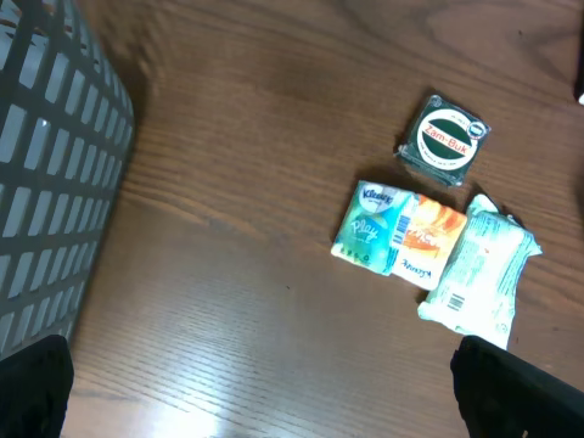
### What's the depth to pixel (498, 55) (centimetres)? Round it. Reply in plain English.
Pixel (498, 55) sits 40 cm from the camera.

